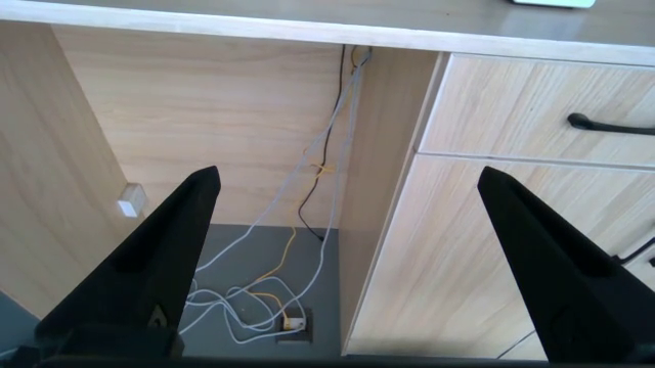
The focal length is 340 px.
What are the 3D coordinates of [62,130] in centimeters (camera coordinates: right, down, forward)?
(-70.1, -17.3, 88.8)

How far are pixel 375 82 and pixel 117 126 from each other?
32.23 inches

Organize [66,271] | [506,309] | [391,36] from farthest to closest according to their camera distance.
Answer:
[66,271] → [506,309] → [391,36]

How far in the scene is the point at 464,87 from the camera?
12.60 inches

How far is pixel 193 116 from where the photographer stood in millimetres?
1005

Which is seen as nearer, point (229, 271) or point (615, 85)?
point (615, 85)

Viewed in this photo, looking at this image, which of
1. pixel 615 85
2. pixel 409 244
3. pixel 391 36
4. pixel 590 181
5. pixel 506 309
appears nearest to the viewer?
pixel 391 36

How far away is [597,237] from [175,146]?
3.586 ft

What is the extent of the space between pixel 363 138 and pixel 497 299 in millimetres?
446

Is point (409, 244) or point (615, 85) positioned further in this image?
point (409, 244)

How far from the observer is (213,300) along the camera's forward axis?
1.183m

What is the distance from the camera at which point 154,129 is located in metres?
1.043

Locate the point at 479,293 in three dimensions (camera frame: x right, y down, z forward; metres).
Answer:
(0.292, 0.191, 0.658)

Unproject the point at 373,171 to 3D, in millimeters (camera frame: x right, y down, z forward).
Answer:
(88, -46, 666)

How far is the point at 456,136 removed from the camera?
1.194ft

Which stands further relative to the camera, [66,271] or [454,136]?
[66,271]

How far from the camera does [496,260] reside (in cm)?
56.1

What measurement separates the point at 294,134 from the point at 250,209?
1.344ft

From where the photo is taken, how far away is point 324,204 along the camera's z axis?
4.180ft

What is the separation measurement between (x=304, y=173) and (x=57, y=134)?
69.2 cm

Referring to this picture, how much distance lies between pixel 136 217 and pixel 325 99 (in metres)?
0.845

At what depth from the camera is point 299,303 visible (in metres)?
1.186

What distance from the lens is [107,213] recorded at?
110.1cm
